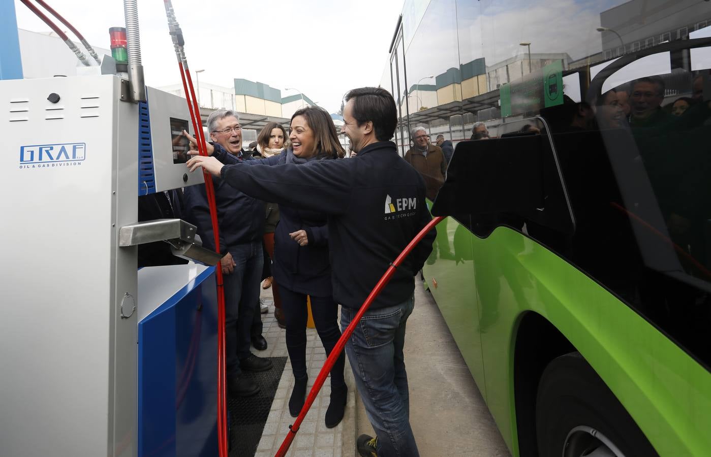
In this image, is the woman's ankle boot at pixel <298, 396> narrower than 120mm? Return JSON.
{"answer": true}
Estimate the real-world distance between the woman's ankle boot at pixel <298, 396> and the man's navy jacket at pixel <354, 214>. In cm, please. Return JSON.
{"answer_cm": 142.3}
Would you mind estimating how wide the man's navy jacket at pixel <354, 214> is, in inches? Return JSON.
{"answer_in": 25.5}
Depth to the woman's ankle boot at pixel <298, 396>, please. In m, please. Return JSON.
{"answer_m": 3.225}
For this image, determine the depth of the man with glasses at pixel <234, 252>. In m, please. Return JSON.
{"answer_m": 3.439}
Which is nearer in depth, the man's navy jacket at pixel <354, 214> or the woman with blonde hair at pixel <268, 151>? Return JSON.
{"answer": "man's navy jacket"}
